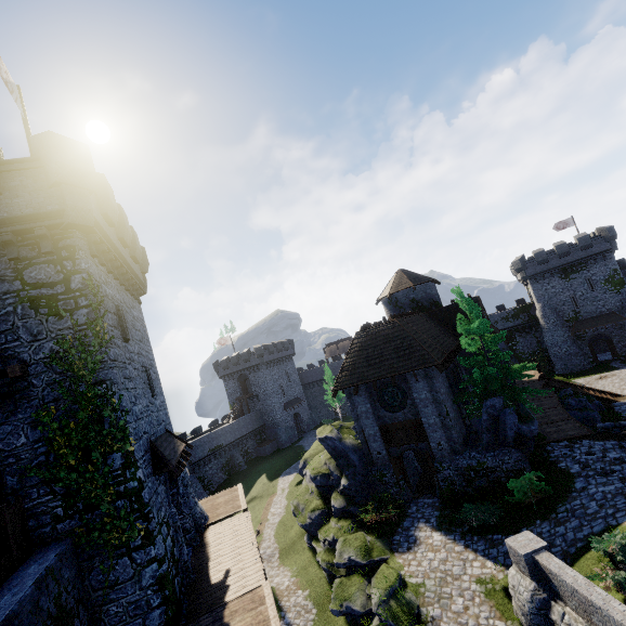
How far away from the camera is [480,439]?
19.8 meters

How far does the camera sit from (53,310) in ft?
38.2

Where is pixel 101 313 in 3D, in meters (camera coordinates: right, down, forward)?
(-7.56, 0.04, 12.31)

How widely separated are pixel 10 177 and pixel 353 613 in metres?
22.2

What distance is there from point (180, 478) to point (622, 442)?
73.5 ft

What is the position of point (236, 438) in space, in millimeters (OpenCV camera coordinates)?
(-11656, 19174, 52807)

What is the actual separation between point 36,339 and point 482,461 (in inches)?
833

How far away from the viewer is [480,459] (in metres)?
19.1

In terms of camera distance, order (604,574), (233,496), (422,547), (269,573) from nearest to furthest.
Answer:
(604,574) < (422,547) < (233,496) < (269,573)

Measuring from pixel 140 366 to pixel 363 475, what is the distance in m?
14.9

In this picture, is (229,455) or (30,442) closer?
(30,442)

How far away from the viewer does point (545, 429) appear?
20981 mm

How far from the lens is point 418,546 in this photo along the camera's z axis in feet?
56.0

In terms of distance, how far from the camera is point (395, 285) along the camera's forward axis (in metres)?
33.9

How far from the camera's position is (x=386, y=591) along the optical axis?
15.0 m

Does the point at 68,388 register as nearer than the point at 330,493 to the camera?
Yes

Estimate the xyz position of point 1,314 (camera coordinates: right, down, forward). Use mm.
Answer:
(-10176, 67, 11234)

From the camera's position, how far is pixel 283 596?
2001cm

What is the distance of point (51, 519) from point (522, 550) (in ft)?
50.3

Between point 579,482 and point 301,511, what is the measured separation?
640 inches

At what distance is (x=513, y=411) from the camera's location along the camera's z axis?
18735 millimetres

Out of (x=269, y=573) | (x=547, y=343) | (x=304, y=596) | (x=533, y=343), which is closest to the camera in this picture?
(x=304, y=596)

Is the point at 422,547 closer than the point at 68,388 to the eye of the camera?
No
